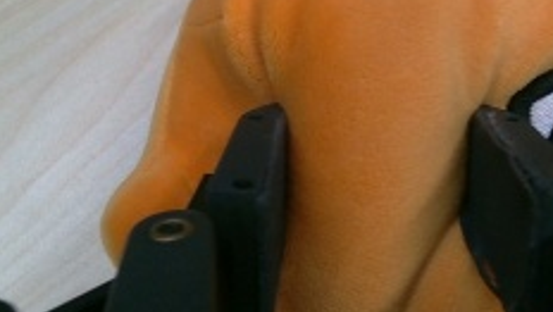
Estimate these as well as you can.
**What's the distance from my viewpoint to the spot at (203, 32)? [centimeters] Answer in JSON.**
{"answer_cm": 12.6}

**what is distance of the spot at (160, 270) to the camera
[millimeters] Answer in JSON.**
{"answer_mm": 65}

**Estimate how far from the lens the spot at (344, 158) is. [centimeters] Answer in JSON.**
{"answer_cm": 9.6}

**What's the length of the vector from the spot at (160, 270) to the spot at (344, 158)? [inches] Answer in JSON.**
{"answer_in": 1.7}

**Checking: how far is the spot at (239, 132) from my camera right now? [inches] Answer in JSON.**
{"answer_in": 3.8}

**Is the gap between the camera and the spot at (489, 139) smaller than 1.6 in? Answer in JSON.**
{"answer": false}

